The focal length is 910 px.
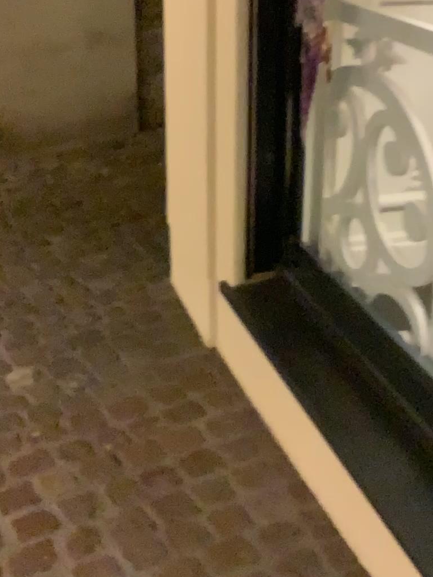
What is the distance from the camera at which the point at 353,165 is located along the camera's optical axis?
2361 millimetres

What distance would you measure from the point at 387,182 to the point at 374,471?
0.79 metres

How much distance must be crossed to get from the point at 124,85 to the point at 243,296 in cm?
270

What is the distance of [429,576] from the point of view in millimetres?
1610

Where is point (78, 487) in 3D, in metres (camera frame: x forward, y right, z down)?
(2.22, -0.32, 0.46)

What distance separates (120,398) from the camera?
8.46 ft

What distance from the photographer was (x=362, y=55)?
210 cm

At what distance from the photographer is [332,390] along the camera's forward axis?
2.09 m

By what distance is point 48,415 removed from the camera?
99.0 inches

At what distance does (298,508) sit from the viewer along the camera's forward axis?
210 cm

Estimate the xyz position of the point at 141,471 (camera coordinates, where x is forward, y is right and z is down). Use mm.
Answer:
(2272, -180, 436)

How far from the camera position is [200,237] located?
9.02ft

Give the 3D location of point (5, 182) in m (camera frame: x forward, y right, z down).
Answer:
(4.37, -1.01, -0.51)

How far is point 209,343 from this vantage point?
2.83 meters
